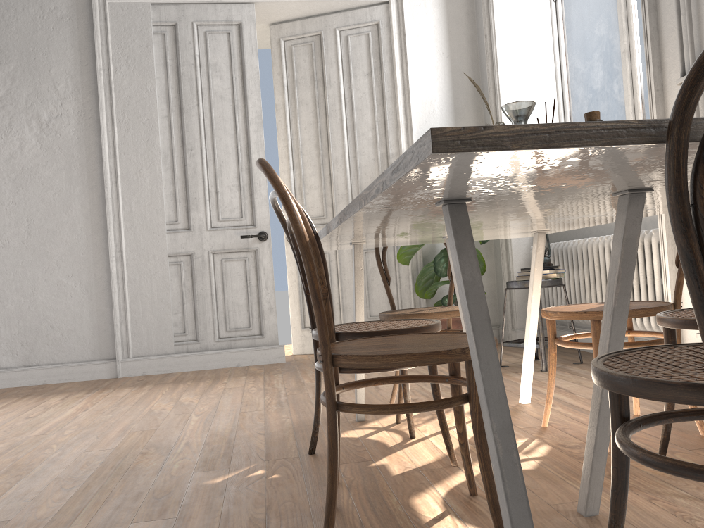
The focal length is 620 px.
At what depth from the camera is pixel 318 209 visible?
17.1 feet

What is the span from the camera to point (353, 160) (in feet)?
16.9

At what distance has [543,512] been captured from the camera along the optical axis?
1545 mm

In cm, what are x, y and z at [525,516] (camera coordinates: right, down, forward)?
(27, 40, 98)

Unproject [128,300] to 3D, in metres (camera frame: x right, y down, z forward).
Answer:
(-1.68, 0.27, 4.68)

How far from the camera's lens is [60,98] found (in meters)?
4.66

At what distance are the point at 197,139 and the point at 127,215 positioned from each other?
0.78 m

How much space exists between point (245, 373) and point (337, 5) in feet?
9.90

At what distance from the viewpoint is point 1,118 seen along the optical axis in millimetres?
4597

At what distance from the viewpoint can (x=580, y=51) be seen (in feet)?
14.9

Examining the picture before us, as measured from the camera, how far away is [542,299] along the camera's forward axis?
4.48 meters

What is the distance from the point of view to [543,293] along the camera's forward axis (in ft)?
14.7

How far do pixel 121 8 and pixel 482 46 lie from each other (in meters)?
2.82

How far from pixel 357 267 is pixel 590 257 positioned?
1971 millimetres

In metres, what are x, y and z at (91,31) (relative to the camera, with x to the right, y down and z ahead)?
(-1.96, -1.75, 4.71)

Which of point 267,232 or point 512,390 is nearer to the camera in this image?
point 512,390

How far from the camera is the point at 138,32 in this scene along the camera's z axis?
4753 millimetres

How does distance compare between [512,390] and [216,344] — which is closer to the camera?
[512,390]

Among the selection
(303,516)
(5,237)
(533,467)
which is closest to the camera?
(303,516)

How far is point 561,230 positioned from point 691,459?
3.46ft

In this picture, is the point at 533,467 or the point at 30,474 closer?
the point at 533,467

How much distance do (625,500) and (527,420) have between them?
143 cm

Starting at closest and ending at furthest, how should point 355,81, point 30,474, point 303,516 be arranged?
point 303,516 < point 30,474 < point 355,81
